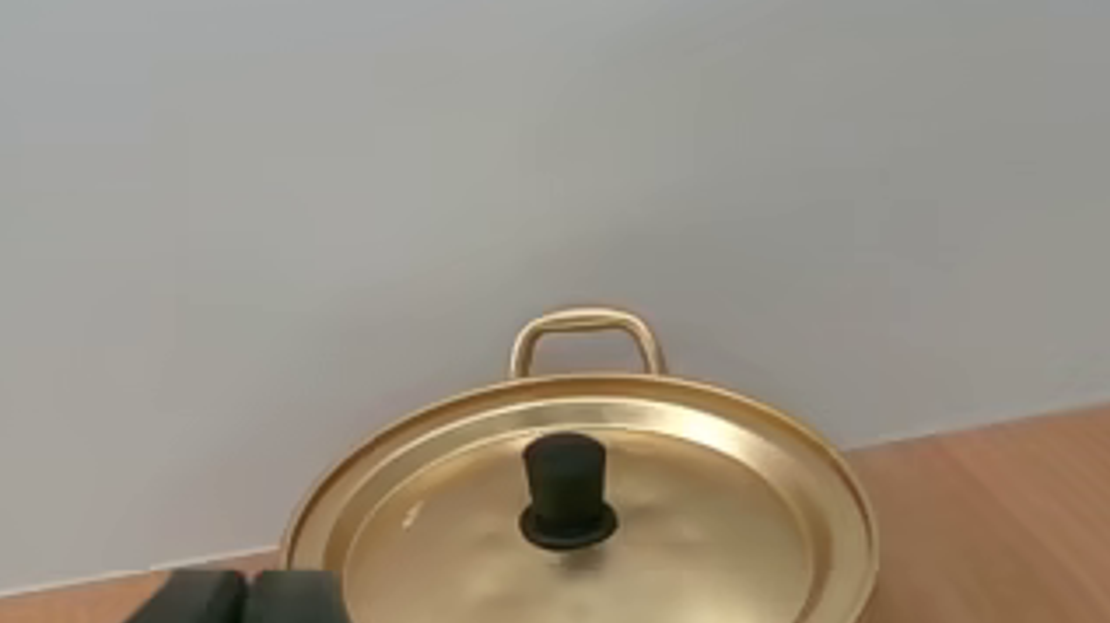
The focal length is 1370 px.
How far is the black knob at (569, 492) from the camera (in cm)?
39.1
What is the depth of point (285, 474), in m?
0.519
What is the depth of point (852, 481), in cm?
39.1
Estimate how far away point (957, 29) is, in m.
0.468
